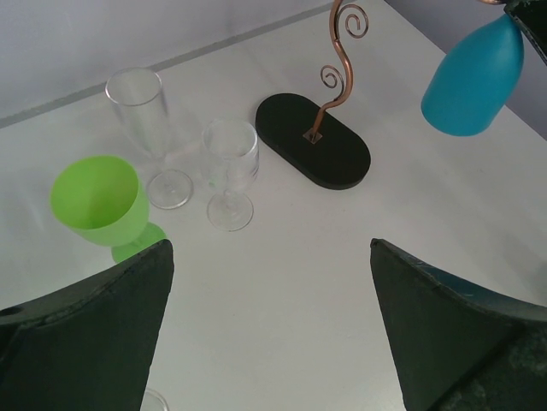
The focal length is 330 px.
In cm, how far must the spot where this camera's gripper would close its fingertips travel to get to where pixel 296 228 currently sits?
35.9

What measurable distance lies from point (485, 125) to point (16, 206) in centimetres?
62.2

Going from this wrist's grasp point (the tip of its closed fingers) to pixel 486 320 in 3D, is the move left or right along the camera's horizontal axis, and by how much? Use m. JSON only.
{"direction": "right", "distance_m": 0.046}

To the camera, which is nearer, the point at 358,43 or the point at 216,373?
the point at 216,373

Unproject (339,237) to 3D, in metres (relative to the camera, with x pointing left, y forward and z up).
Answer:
(-0.097, 0.507, -0.048)

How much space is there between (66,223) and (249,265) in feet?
0.78

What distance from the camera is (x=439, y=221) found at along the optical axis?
1.763ft

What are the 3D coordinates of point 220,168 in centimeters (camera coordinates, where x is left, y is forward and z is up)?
(6.1, 36.1, 4.1)

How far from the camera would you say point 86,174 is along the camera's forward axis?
1.124 ft

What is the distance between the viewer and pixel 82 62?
1.836 ft

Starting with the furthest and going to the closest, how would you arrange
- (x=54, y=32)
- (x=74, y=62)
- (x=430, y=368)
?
1. (x=74, y=62)
2. (x=54, y=32)
3. (x=430, y=368)

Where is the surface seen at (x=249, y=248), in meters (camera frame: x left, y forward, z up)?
(0.039, 0.485, -0.062)

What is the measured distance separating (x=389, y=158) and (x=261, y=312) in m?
0.34

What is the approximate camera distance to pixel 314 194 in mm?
536

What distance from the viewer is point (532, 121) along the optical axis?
2.247 ft

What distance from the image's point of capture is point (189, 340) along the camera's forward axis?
0.42 m

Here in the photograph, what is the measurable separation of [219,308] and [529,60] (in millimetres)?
741

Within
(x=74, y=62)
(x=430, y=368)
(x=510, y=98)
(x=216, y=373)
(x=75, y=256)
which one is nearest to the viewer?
(x=430, y=368)

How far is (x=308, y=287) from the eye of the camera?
46.8cm

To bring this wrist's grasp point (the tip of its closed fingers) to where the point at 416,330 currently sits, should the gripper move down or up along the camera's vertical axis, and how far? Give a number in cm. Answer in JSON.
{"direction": "down", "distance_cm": 2.0}

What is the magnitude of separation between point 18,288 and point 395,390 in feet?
1.66

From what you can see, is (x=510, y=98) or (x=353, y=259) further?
(x=510, y=98)

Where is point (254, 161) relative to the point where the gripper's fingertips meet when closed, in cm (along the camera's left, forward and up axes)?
(2.2, 22.1, 6.8)

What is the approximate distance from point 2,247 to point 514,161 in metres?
0.84

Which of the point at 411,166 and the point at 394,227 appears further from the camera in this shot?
the point at 411,166

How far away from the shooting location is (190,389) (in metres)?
0.40

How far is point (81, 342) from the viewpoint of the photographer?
0.258 ft
